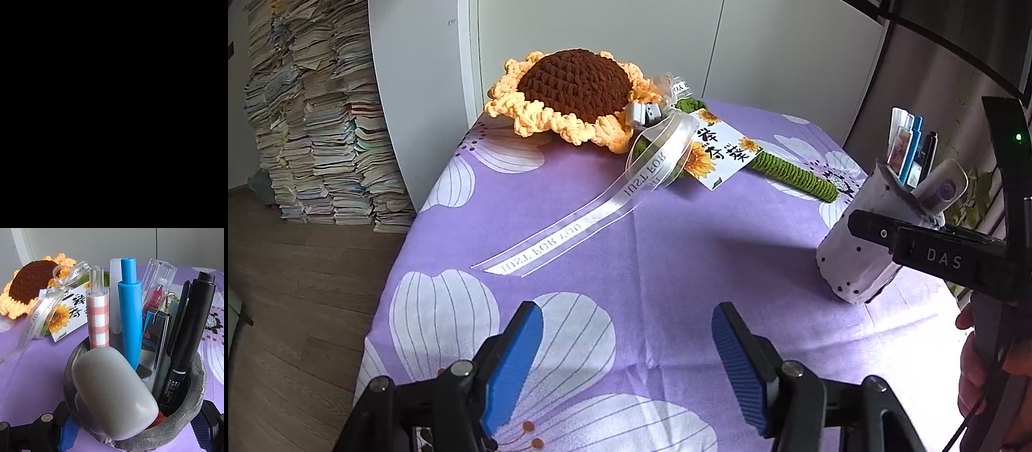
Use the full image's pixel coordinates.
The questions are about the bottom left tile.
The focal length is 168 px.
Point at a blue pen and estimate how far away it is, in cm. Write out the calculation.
Position in the image: (129, 310)
Edge pixels: (120, 315), (141, 313)
Size in pixels = √((141 - 120)² + (315 - 313)²) = 21 px
Physical size ≈ 1.0 cm
Distance from the camera = focal length · physical size / size in pixels = 168 · 1.0 / 21 = 8.0 cm
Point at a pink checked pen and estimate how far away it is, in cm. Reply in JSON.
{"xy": [98, 318], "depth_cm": 8.0}
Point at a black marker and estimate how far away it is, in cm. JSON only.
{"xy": [188, 328], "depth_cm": 7.9}
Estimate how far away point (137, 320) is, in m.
0.082
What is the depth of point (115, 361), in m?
0.076
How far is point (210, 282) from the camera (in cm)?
7.4
